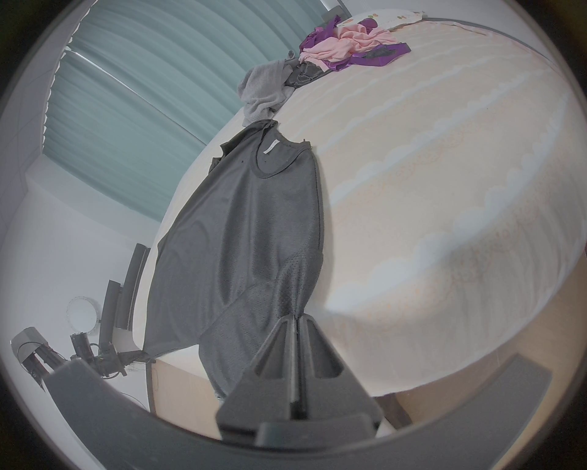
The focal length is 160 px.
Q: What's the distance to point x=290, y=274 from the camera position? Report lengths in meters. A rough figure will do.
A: 0.11 m
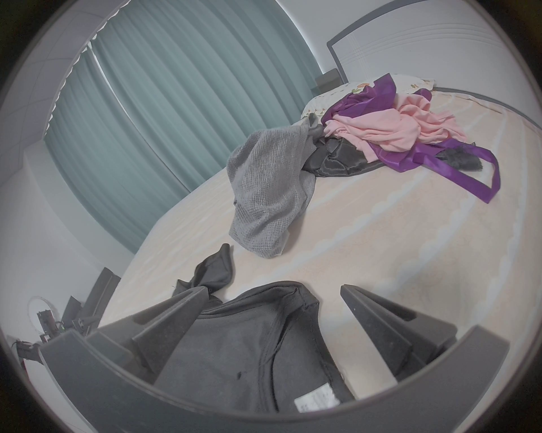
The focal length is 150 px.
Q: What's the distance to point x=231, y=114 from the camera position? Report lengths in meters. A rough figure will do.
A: 1.10 m
